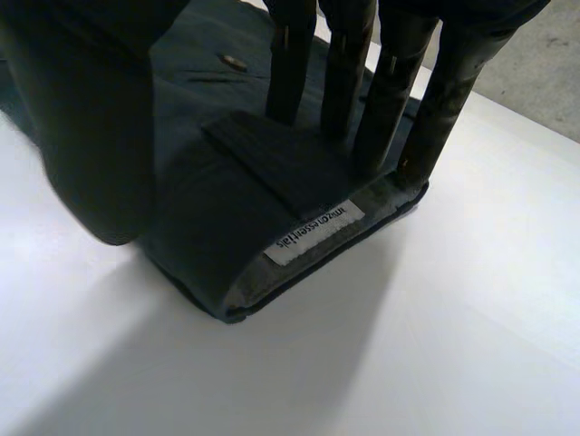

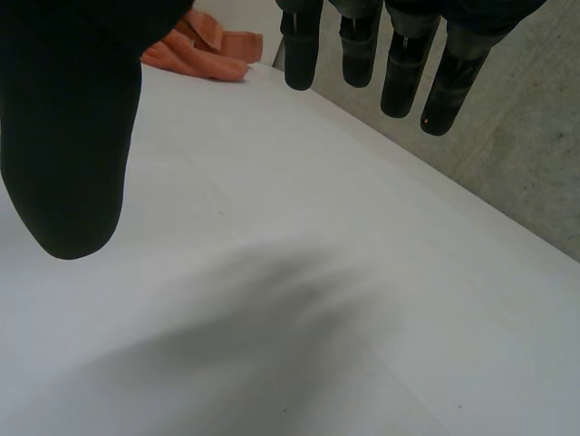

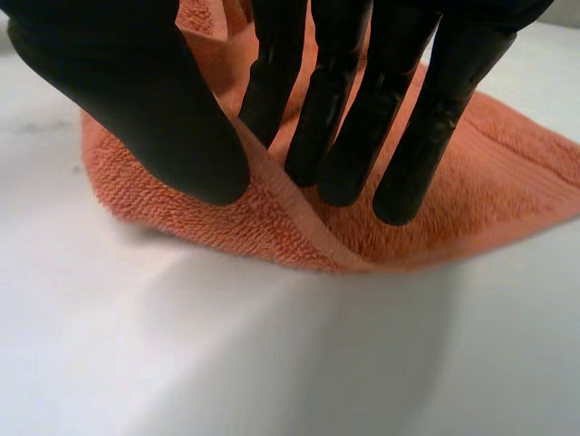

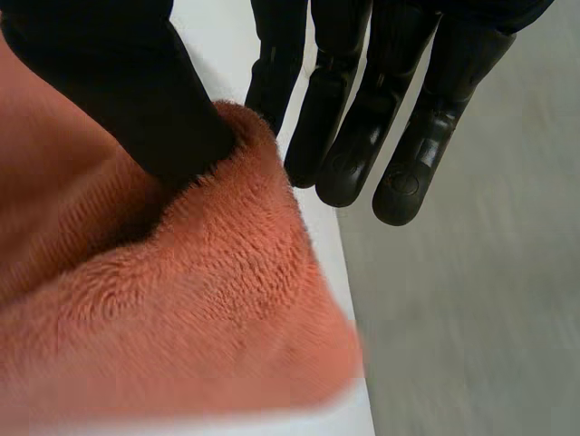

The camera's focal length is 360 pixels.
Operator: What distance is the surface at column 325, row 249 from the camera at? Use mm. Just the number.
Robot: 629
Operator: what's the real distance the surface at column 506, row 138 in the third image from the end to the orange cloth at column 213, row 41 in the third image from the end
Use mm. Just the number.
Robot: 566
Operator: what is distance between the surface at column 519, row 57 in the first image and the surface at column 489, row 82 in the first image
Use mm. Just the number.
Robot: 51
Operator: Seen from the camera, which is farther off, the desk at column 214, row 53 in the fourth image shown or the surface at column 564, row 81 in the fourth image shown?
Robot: surface at column 564, row 81 in the fourth image shown
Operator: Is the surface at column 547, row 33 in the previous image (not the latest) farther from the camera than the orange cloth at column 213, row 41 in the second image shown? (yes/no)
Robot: no
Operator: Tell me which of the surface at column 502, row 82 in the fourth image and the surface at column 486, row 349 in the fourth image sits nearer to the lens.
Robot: surface at column 486, row 349 in the fourth image
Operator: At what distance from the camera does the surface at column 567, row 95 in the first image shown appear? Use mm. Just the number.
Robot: 553
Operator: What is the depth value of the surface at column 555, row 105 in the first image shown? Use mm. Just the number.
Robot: 565
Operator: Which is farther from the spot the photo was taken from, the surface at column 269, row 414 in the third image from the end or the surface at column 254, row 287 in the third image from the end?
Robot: surface at column 254, row 287 in the third image from the end
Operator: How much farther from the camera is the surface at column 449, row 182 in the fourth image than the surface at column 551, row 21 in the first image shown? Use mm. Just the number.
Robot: 159
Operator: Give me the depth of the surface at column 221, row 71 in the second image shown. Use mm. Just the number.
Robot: 584
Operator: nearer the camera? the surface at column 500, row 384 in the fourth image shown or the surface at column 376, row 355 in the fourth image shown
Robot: surface at column 500, row 384 in the fourth image shown
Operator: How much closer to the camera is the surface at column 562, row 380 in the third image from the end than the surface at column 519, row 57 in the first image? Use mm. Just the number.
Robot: 280
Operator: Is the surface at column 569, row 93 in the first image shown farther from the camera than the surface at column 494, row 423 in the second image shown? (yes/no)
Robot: yes
